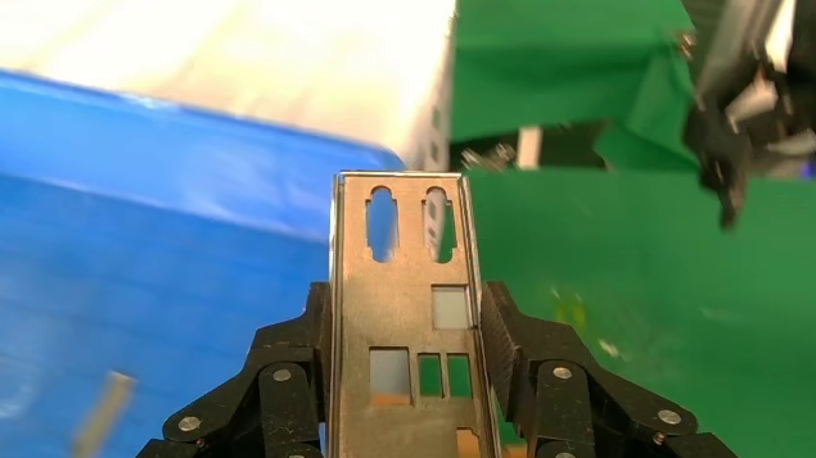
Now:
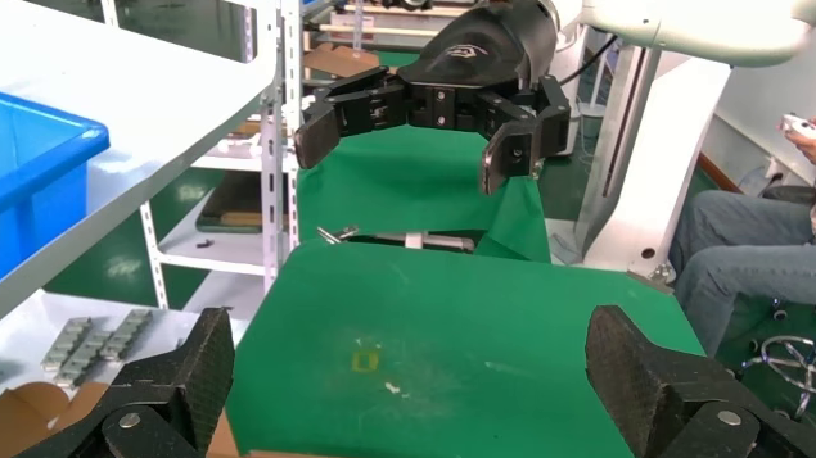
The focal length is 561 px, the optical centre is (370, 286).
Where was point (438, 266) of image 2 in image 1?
[615, 192]
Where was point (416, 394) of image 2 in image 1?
[637, 354]
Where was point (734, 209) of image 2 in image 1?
out of view
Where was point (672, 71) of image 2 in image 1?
out of view
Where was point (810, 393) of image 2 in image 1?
out of view
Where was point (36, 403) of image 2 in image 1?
hidden
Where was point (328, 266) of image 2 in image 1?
[498, 200]
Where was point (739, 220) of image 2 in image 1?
out of view
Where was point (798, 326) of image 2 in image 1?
out of view
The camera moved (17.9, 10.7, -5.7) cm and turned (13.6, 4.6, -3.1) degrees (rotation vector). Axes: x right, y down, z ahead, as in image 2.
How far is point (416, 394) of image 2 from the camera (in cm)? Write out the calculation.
In image 1: (637, 354)
Lens distortion: small
Without the rotation = (637, 354) rotated by (-13.6, -4.6, 3.1) degrees = (590, 505)
Shift in x = 590 - 416 = 174 px
Pixels from centre = 590 - 370 = 220 px
Depth = (focal length * move right - pixels from centre * move ahead) / shift = (561 * 17.9 - 220 * (-5.7)) / 174 = (10041.9 - (-1254)) / 174 = 11295.9 / 174 = 64.9 cm
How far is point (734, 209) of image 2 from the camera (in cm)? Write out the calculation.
In image 1: out of view, so can't triangulate
Estimated depth: about 183.9 cm
